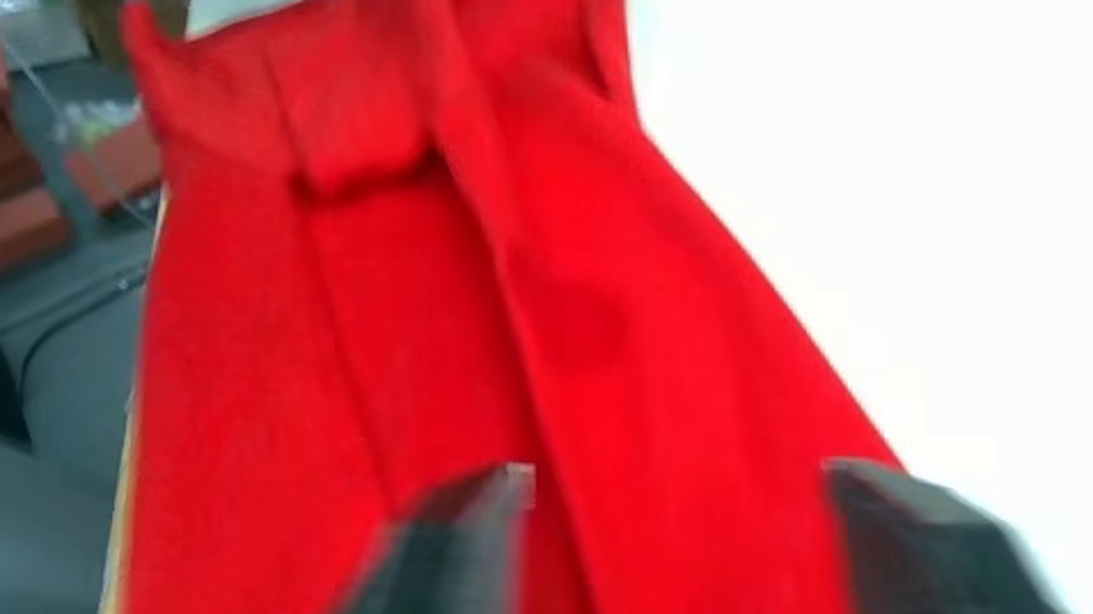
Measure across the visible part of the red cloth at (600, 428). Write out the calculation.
True span ≈ 17.2 cm
Edges: (138, 428), (871, 428)
Span in pixels = 871 − 138 = 733 px
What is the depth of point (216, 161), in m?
0.283
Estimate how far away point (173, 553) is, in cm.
18.4
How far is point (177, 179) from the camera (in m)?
0.274
